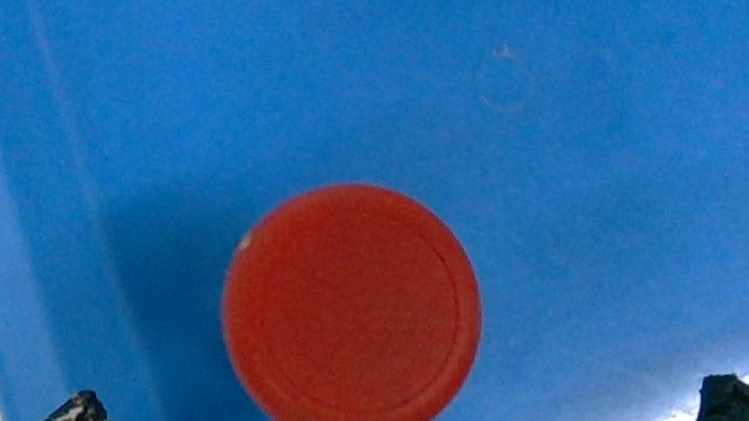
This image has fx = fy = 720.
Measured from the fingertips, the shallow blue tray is 0.140 m away.
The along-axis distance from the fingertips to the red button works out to 0.012 m.
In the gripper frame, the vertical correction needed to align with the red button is 0.009 m up.
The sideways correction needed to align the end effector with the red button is 0.008 m to the left.
